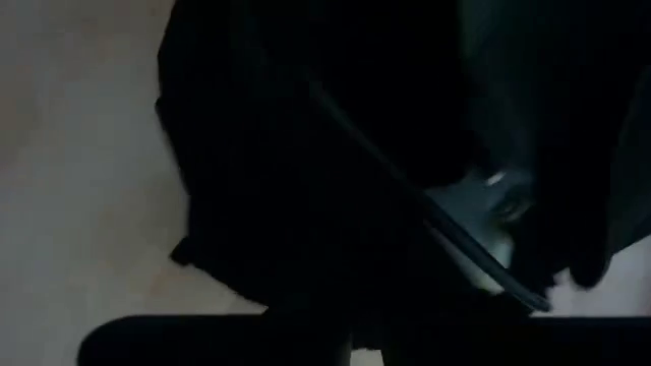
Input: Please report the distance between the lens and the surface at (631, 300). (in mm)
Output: 355
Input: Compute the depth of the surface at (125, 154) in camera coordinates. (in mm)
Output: 177
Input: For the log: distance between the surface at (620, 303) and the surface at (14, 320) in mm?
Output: 501
